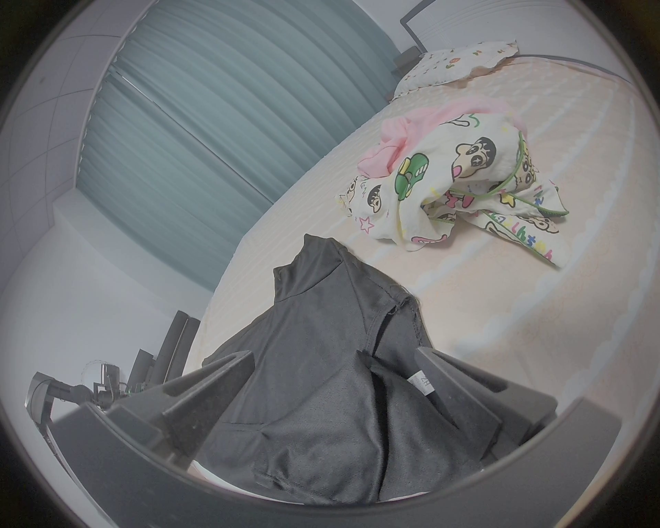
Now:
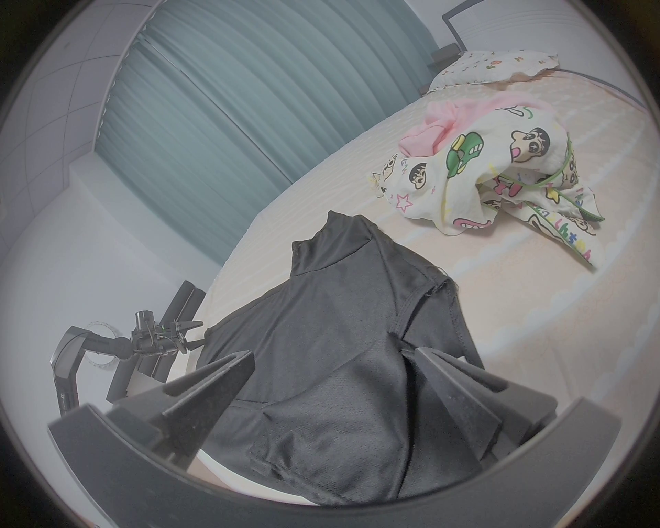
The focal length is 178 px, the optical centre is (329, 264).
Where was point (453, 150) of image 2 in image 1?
[399, 174]
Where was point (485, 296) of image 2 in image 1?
[445, 308]
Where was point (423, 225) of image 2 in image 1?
[387, 243]
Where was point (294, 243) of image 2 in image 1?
[275, 270]
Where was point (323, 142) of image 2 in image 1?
[298, 160]
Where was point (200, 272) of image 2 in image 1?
[191, 301]
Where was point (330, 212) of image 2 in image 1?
[306, 236]
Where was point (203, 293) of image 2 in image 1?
[197, 321]
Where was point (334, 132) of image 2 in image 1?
[308, 149]
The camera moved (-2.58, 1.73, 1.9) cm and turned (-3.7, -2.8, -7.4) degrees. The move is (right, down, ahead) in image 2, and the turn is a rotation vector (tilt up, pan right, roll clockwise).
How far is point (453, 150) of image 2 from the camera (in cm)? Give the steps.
In image 1: (399, 174)
Lens distortion: too large to triangulate
Depth ≈ 12.2 cm
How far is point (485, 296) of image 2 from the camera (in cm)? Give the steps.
In image 1: (445, 308)
Lens distortion: too large to triangulate
Depth ≈ 12.2 cm
